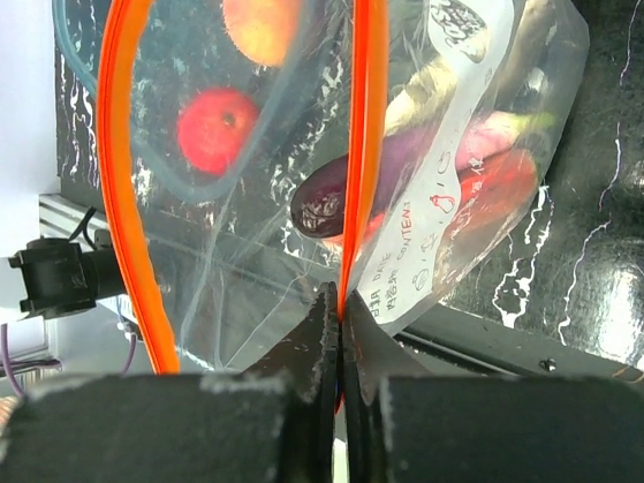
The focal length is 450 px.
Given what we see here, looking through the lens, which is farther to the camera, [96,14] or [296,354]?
[96,14]

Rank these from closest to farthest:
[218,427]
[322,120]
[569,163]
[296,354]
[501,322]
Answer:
[218,427] → [296,354] → [569,163] → [501,322] → [322,120]

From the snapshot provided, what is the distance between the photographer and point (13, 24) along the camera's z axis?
0.696m

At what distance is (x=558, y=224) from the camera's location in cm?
29.2

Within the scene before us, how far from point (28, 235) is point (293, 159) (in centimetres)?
61.9

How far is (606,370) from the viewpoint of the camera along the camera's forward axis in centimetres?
28.7

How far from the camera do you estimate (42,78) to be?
2.442 feet

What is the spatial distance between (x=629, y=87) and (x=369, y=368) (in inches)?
10.84

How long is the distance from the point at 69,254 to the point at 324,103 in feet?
1.104

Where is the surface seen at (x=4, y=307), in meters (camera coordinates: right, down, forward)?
(-0.314, 0.065, 0.459)

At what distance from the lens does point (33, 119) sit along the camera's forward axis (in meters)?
0.754

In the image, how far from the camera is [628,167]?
26.3 cm

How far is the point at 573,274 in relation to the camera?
0.291m

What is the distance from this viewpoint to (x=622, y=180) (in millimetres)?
266

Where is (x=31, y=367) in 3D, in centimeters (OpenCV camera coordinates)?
(-50.8, 22.0, 81.3)

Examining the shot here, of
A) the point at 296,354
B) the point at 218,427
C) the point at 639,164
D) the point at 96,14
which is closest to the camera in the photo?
the point at 218,427

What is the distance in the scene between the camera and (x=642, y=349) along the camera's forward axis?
27.1 cm

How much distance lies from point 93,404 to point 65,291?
0.537m

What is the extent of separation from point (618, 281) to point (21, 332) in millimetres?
903

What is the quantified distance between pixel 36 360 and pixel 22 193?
0.971ft

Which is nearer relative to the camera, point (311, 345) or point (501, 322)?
point (311, 345)

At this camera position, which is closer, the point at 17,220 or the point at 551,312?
the point at 551,312

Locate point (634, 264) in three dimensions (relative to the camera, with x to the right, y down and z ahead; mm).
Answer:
(194, 14, 268)
